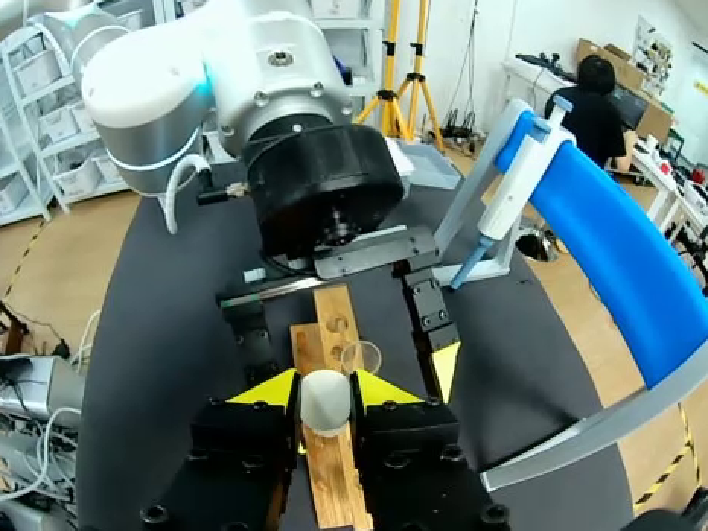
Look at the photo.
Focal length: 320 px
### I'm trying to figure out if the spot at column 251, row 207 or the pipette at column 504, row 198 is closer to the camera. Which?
pipette at column 504, row 198

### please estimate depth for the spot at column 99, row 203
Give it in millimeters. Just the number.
1729

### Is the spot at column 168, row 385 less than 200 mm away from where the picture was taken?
no

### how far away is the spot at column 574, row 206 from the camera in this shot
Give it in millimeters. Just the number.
213

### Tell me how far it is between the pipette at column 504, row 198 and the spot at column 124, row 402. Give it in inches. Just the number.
18.8

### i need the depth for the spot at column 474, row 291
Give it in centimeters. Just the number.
44.7

